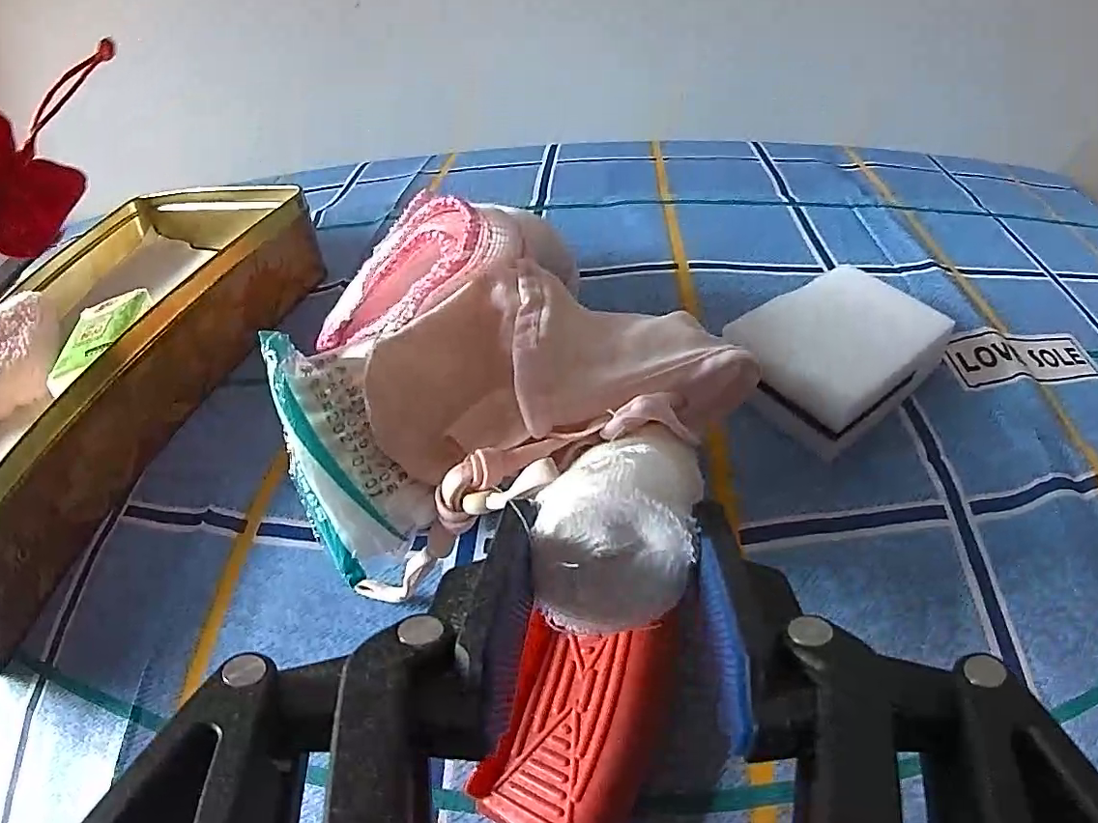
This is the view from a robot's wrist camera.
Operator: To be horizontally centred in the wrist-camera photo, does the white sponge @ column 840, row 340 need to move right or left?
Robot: left
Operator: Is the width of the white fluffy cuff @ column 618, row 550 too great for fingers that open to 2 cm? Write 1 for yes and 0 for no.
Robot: 1
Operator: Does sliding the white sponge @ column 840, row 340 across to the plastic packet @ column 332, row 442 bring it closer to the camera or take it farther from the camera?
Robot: closer
